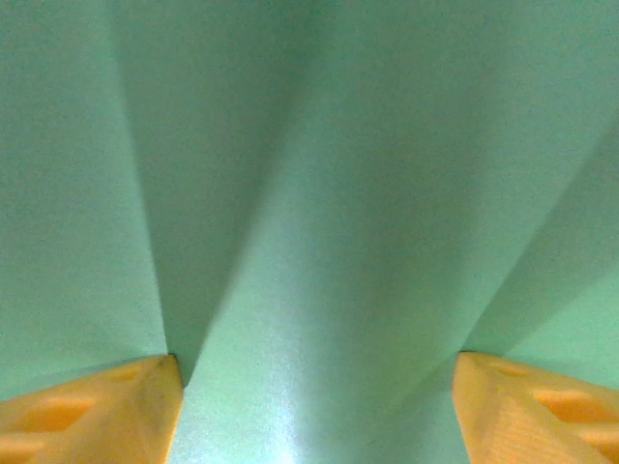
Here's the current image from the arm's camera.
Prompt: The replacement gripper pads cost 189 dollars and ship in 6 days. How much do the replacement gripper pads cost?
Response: 189 dollars

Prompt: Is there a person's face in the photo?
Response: No, there is no face in the photo.

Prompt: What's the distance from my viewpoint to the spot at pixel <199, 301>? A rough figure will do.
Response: Roughly 3 inches.

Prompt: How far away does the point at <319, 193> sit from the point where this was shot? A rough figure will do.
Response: About 3 inches.

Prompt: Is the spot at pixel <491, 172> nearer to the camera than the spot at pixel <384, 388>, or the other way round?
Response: The closer one is the spot at pixel <491, 172>.

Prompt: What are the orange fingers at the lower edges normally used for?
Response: They are used to grip and pick up objects.

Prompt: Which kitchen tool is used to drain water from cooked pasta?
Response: A colander

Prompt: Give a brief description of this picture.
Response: A plain green surface with soft shadows across it fills the view, and two orange gripper fingers reach in from the lower left and lower right.

